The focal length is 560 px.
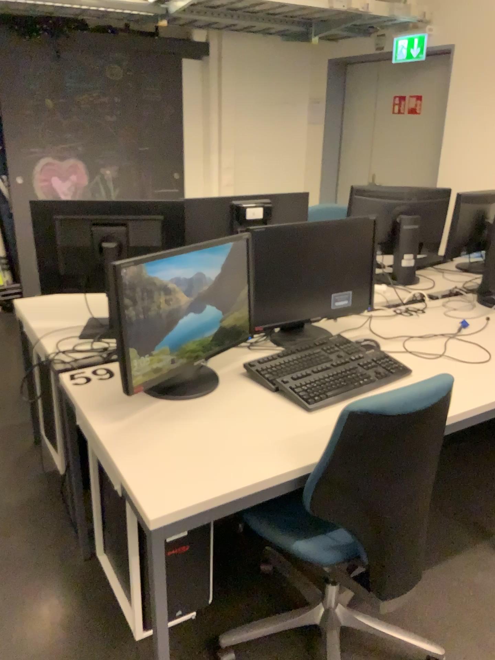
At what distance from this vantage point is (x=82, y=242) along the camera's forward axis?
2.04 meters

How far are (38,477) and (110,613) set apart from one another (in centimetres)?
85

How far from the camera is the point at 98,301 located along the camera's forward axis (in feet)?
7.66

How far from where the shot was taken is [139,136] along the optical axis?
4570mm

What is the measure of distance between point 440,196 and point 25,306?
211 cm

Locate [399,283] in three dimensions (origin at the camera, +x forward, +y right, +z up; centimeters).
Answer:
(279, 77, 20)

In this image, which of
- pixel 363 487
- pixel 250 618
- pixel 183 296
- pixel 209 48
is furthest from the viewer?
pixel 209 48

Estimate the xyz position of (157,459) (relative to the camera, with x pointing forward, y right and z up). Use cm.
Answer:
(135, -22, -33)

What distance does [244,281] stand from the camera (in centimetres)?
181

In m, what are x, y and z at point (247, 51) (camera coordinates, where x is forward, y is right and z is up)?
(4.77, 0.01, 2.33)

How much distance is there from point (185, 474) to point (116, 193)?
3662 mm

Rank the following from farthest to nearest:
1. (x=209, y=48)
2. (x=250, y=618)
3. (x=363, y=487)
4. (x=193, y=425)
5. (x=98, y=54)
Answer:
(x=209, y=48), (x=98, y=54), (x=250, y=618), (x=193, y=425), (x=363, y=487)

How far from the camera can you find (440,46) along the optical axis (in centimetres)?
389

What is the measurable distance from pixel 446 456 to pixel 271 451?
160 cm

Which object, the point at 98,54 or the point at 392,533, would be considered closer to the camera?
the point at 392,533

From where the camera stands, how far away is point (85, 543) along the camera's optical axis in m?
2.04

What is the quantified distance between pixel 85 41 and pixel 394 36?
2283mm

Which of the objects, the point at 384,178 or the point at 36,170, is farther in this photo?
the point at 384,178

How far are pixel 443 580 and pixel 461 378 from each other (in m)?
0.73

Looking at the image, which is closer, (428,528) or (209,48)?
(428,528)

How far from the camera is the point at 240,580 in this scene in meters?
1.92

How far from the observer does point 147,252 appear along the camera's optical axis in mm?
1938

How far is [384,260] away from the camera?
2715 millimetres
